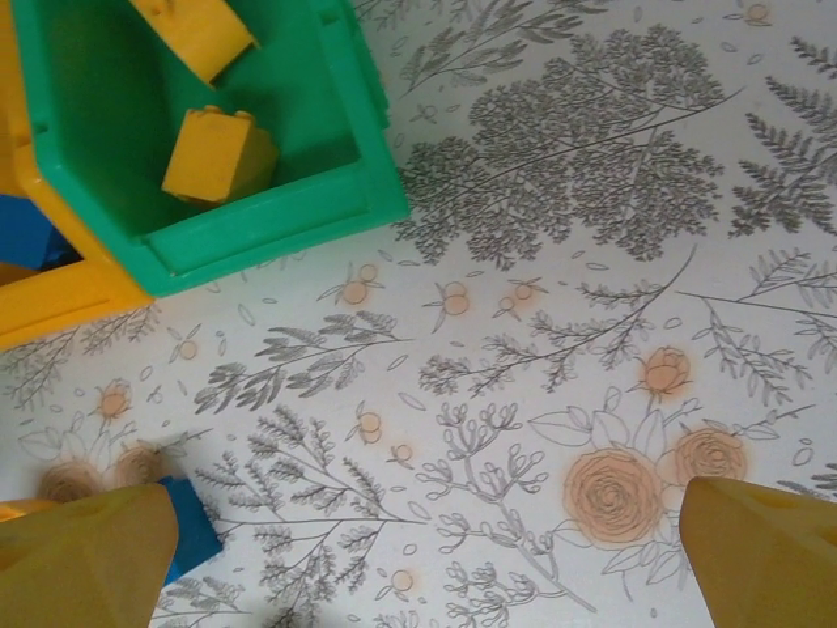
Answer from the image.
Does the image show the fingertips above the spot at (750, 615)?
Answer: Yes.
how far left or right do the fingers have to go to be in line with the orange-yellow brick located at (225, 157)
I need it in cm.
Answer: It comes to 8.5 centimetres to the left.
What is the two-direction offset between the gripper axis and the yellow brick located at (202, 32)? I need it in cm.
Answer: It's 9.9 centimetres to the left and 9.0 centimetres up in the gripper's frame.
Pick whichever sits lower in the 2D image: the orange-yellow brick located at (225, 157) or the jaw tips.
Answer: The jaw tips are lower in the 2D image.
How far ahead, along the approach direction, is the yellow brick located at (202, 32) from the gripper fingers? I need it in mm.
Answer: 190 millimetres from the fingertips.
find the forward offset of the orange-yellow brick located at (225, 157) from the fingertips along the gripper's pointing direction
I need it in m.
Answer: Looks like 0.158 metres.
